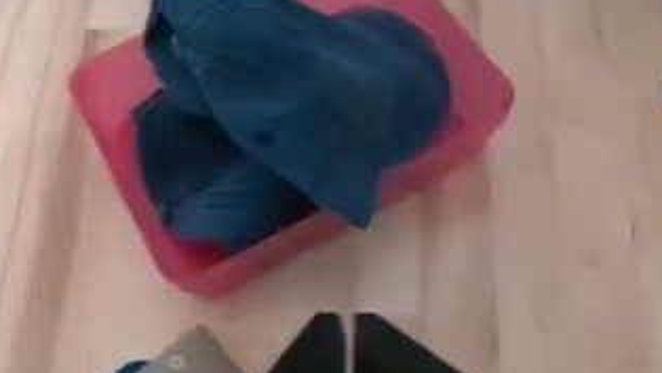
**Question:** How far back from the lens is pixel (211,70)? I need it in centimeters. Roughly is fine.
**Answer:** approx. 38 centimeters

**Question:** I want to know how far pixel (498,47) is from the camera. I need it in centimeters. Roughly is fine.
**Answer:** approx. 55 centimeters

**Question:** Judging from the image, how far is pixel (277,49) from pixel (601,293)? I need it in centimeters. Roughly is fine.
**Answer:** approx. 27 centimeters

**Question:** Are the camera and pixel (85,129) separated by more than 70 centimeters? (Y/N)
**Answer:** N

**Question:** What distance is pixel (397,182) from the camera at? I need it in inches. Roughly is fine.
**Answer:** approx. 18 inches

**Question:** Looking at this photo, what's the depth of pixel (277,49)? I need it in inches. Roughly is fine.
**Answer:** approx. 15 inches

